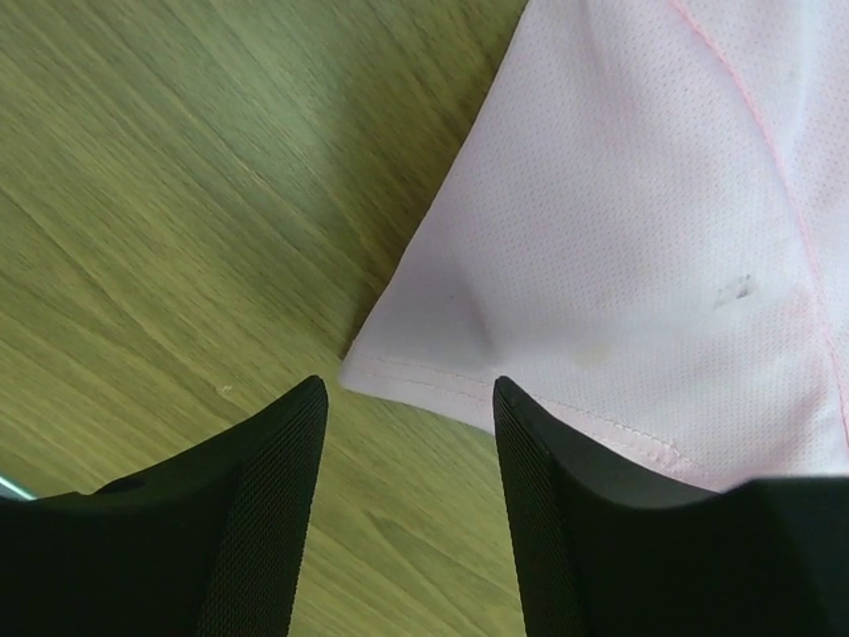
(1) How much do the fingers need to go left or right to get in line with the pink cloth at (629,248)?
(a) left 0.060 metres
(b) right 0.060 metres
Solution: b
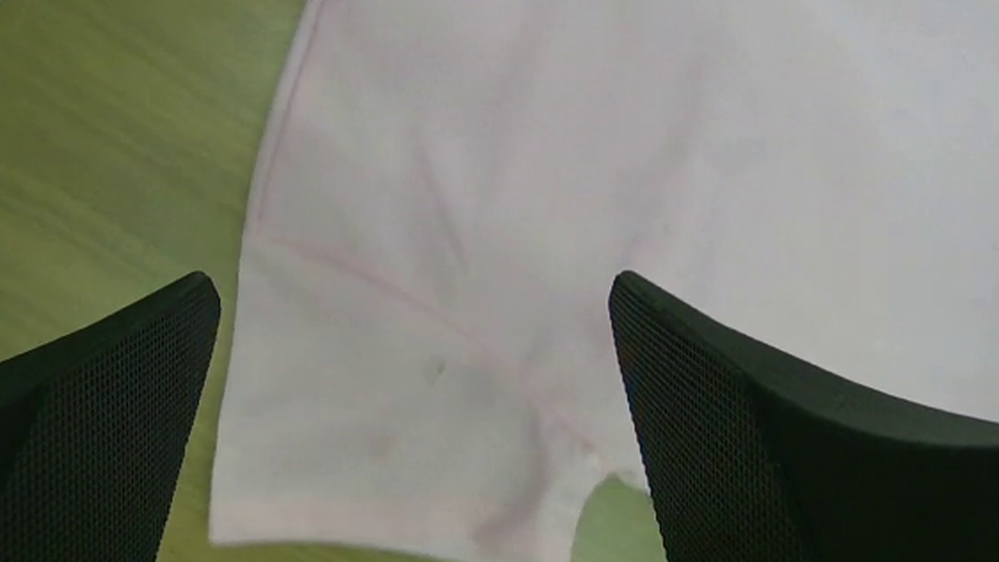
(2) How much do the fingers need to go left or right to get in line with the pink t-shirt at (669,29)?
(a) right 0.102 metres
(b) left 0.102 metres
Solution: a
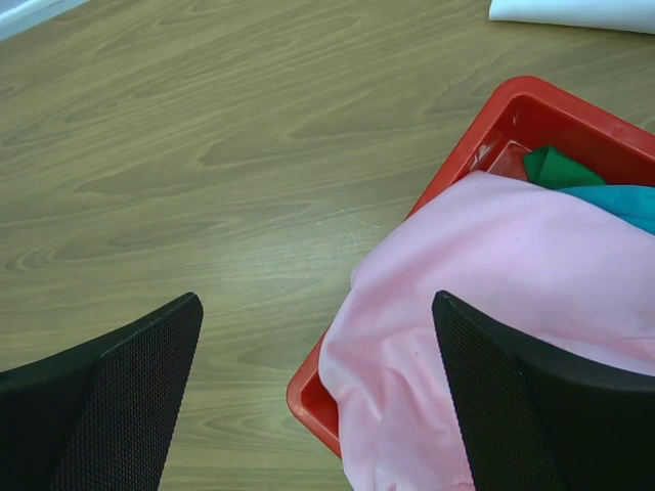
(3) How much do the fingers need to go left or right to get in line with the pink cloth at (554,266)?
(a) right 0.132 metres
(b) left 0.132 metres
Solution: a
